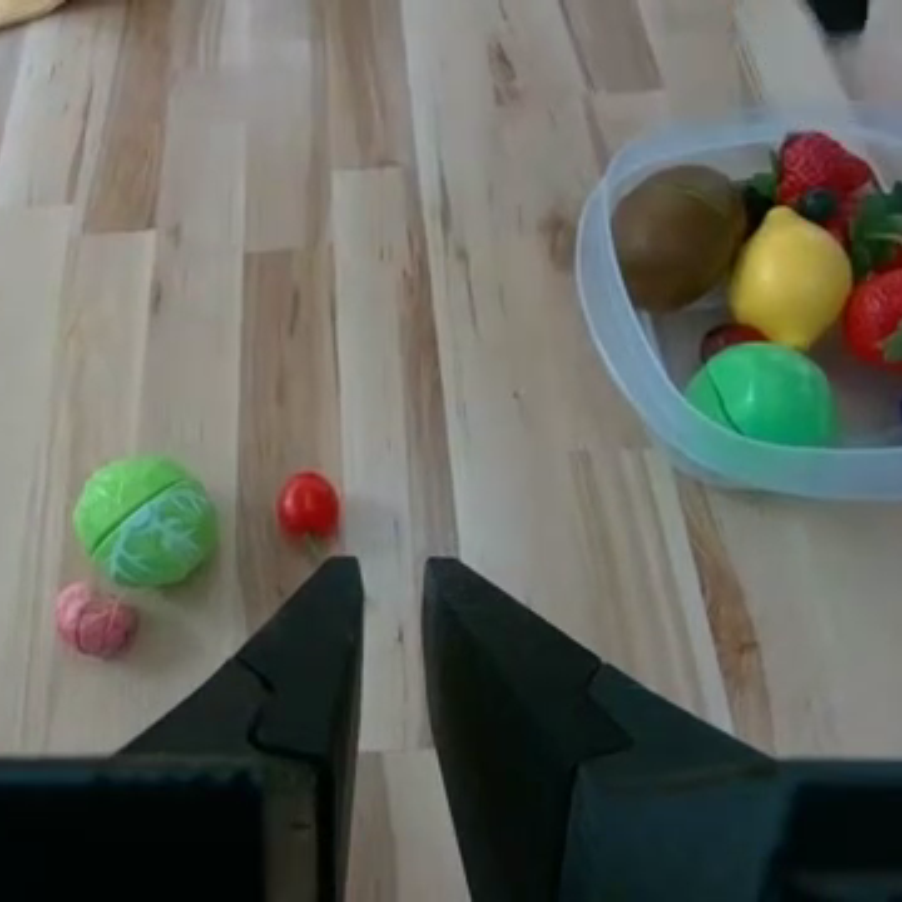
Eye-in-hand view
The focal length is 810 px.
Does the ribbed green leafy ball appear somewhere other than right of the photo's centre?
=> yes
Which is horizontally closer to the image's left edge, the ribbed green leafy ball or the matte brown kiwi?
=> the ribbed green leafy ball
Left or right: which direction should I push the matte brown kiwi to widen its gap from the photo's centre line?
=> right
